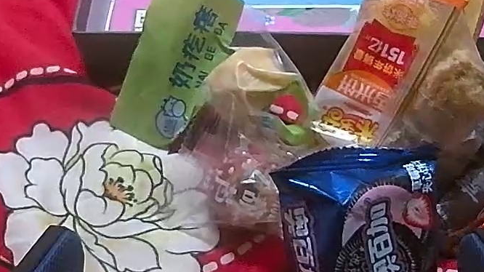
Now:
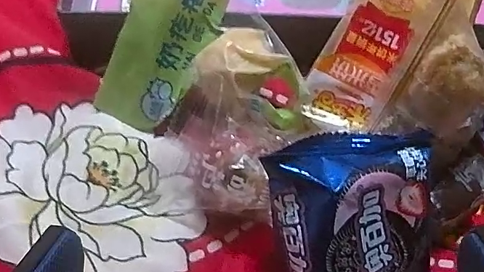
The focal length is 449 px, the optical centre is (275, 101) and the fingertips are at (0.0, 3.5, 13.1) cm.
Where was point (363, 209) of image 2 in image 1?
[370, 221]
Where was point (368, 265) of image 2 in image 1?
out of view
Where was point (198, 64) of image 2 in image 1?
[210, 82]
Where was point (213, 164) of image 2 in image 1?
[225, 180]
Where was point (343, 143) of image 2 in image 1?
[351, 158]
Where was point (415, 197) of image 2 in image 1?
[421, 209]
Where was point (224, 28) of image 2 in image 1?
[235, 47]
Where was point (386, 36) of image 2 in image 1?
[392, 52]
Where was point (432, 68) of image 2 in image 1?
[436, 83]
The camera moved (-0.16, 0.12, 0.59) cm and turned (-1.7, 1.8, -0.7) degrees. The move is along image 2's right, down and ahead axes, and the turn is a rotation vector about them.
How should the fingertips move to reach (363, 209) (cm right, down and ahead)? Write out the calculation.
Same point in image 1: (370, 221)
Lens distortion: too large to triangulate
Depth ≈ 14.5 cm
Right of the camera = (x - centre x) * depth / focal length = (363 - 275) * 14.5 / 449 = 2.8 cm
Down from the camera = (y - centre y) * depth / focal length = (209 - 101) * 14.5 / 449 = 3.5 cm
Offset = (right, down, depth) - fingertips = (2.8, 3.5, 14.5) - (0.0, 3.5, 13.1) = (2.8, 0.0, 1.4) cm
Between the fingers? maybe
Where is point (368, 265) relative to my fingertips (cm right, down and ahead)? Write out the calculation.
Same point in image 1: out of view, so can't triangulate
Depth ≈ 15.1 cm
Right of the camera ≈ 3.3 cm
Down from the camera ≈ 5.8 cm
Offset = (right, down, depth) - fingertips = (3.3, 5.8, 15.1) - (0.0, 3.5, 13.1) = (3.3, 2.3, 2.0) cm
Between the fingers? no
